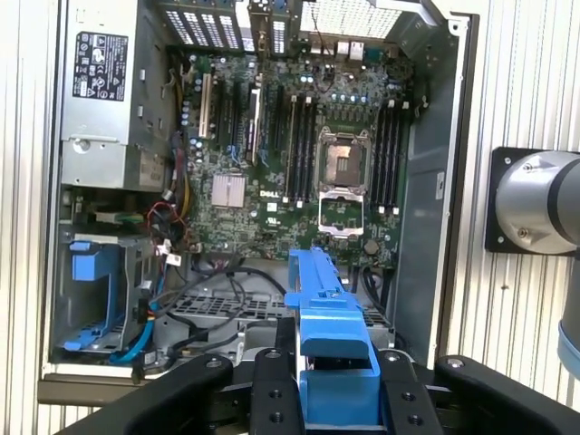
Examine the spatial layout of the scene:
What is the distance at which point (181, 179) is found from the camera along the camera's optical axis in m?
0.437

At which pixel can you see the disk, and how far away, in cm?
[327, 335], 10.6 cm

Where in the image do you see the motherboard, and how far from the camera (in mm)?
(300, 154), 509 mm

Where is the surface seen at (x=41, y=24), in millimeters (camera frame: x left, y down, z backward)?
(353, -281, -505)

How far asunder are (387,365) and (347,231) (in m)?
0.386

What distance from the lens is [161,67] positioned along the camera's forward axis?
1.416 feet

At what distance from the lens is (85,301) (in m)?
0.422

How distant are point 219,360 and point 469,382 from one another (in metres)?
0.074

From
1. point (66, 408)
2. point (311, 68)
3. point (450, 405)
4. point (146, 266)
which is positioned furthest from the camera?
point (66, 408)

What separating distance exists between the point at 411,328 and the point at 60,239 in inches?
16.21

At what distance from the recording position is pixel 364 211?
520 mm

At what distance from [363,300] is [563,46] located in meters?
0.491

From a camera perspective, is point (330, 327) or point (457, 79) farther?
point (457, 79)

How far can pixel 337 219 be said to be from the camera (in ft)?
1.702

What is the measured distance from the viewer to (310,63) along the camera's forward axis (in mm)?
503

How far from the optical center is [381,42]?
1.554 feet

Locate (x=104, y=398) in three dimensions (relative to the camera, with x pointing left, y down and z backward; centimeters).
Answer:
(18.4, 17.5, -35.4)

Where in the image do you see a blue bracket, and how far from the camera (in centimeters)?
[90,271], 36.8 centimeters

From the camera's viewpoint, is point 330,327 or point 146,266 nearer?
point 330,327

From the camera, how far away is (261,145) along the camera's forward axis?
0.501 metres
